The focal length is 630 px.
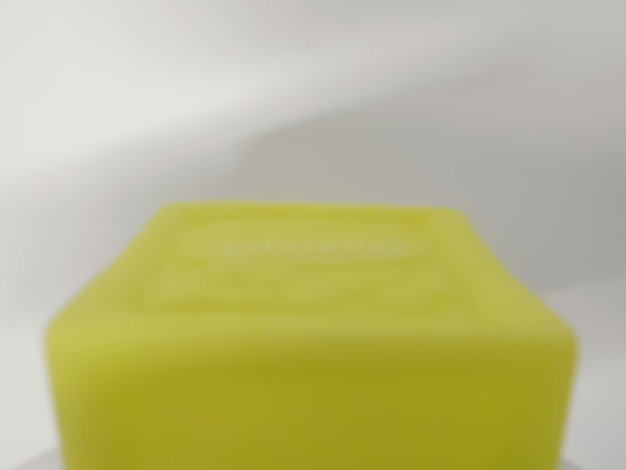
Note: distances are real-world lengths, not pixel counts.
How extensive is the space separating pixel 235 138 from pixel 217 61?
2.0cm

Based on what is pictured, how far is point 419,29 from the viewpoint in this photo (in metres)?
0.158

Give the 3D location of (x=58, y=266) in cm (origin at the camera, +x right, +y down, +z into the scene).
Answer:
(-7.0, 0.9, 17.4)

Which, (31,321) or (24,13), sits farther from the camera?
(31,321)

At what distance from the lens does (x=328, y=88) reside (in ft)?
0.530

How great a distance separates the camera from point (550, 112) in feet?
0.535

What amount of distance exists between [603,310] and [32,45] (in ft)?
0.547

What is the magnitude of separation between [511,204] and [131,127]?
0.336 ft

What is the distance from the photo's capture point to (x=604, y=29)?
0.517 ft

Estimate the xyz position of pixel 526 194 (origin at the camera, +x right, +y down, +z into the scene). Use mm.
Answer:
(57, -11, 169)

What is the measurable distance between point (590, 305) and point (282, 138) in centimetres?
9.7

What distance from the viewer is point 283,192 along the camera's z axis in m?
0.169

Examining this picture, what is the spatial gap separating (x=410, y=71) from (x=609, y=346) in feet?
0.316

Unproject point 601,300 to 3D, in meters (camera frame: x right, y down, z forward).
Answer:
(0.081, 0.018, 0.176)

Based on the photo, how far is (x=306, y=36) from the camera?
0.158 meters

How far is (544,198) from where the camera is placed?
0.554 feet

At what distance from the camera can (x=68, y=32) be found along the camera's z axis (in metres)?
0.158

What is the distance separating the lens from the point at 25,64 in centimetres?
16.0
